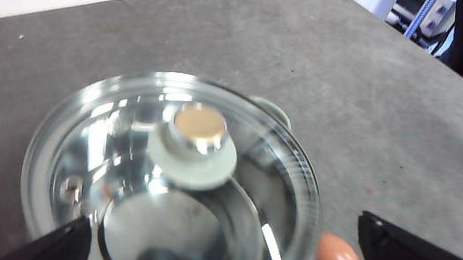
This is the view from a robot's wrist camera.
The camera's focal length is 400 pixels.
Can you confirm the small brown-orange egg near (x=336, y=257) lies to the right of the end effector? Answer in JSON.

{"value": true}

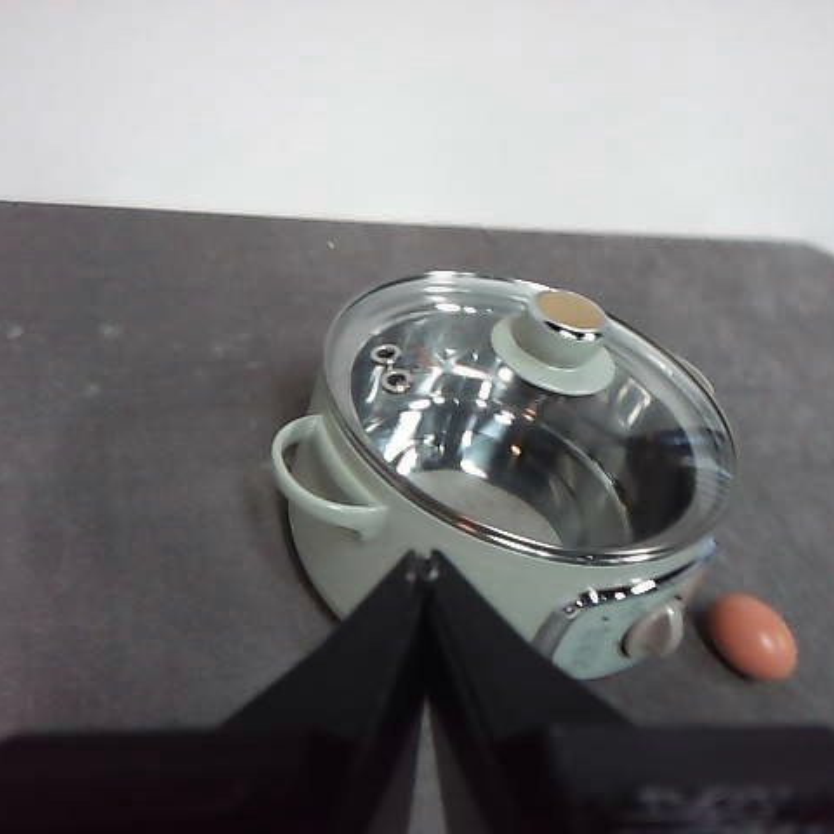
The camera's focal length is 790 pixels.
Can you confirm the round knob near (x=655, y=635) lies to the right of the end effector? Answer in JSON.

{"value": true}

